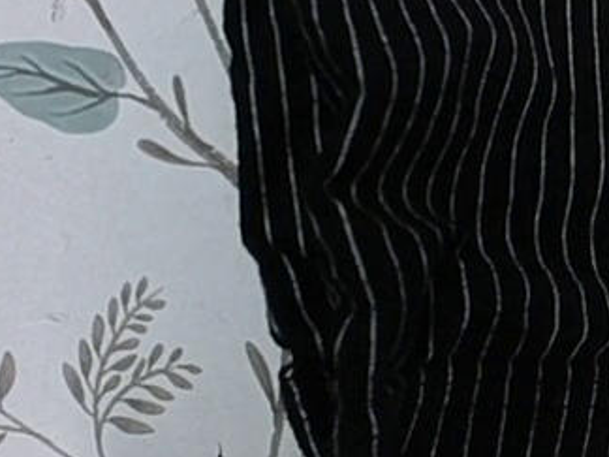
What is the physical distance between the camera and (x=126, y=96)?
101mm

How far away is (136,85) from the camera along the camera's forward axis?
0.10 m

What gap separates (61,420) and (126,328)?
0.78 inches

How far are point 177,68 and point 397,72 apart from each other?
36 millimetres

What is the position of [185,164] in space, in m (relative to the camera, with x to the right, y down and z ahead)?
(-0.019, -0.010, 0.102)

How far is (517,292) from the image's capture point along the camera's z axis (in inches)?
4.12

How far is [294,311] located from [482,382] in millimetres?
35

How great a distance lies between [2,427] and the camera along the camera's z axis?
0.10 metres

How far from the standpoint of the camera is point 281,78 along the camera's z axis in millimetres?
103

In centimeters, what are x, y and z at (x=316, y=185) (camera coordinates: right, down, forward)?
(0.2, -0.7, 10.3)

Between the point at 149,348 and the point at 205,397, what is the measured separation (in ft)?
0.04

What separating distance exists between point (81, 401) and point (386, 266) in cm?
5.5

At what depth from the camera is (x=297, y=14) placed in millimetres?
104

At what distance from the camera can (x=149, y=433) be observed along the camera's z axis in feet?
0.33

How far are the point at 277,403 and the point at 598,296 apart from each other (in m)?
0.06

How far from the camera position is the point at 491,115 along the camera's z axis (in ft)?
0.34

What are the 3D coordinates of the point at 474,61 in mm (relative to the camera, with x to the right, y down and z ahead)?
(29, -28, 103)

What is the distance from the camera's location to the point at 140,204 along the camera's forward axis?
0.332 ft
